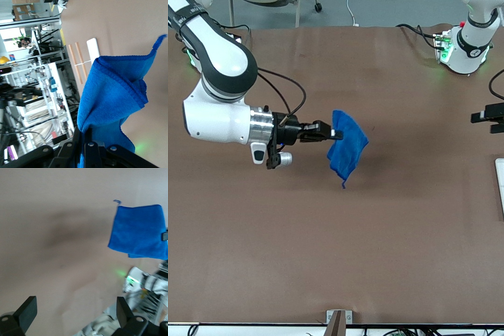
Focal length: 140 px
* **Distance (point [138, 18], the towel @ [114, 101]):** 0.433 m
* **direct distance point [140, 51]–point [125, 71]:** 0.406 m
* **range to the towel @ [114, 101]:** 0.133 m
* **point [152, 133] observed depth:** 0.558 m
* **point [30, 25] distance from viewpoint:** 1.166 m
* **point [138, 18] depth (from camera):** 0.455 m
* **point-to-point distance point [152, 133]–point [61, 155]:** 0.575 m
